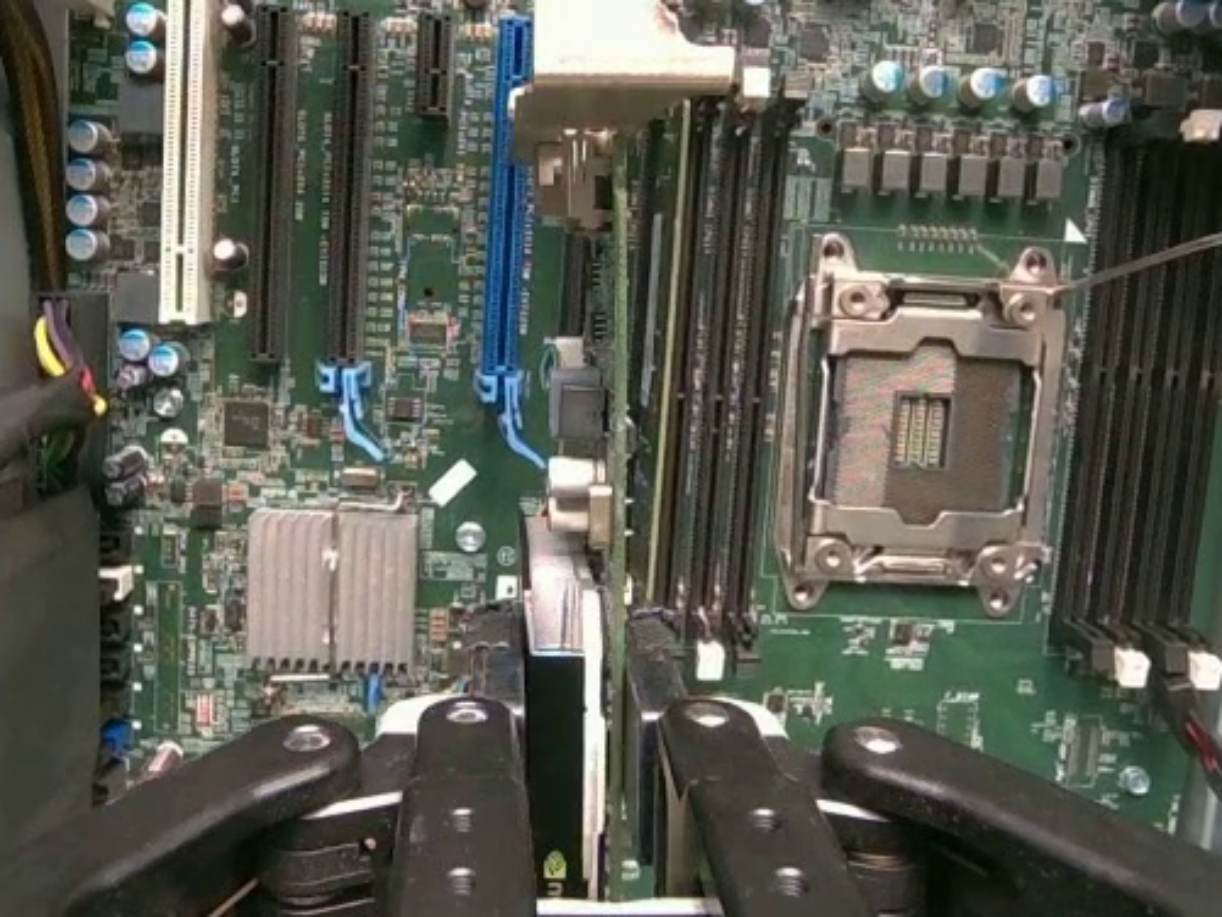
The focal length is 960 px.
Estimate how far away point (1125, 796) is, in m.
0.276
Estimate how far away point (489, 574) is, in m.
0.263
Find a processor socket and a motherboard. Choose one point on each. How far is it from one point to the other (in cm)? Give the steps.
Processor socket: pixel (923, 423), depth ≈ 26.0 cm
Motherboard: pixel (776, 345), depth ≈ 25.9 cm
Gap in the image plane ≈ 4.6 cm
Depth gap = 26.0 - 25.9 = 0.1 cm
Distance = √(gap in the image plane² + depth gap²) = √(4.6² + 0.1²) = 4.6 cm
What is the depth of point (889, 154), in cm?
24.8
